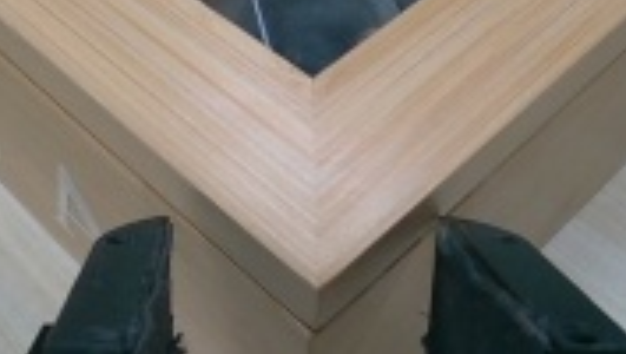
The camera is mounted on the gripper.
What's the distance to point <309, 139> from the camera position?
Roughly 10.2 centimeters.

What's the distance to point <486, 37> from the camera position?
Roughly 11.5 centimeters.

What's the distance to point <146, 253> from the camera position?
Roughly 9.3 centimeters.

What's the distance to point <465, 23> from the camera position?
Roughly 11.6 centimeters.

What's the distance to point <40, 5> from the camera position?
Roughly 11.7 centimeters.

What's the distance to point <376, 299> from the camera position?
Roughly 9.3 centimeters.

